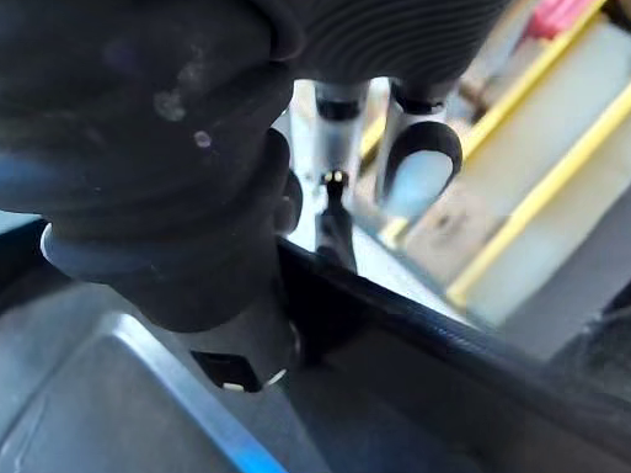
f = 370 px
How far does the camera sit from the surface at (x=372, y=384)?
Approx. 109 mm.
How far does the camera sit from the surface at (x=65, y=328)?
Approx. 162 mm.
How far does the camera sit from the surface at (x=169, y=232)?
Approx. 63 mm.
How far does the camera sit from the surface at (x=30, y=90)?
Approx. 41 mm.
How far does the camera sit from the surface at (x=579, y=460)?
Approx. 84 mm.
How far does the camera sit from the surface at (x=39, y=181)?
Approx. 53 mm.
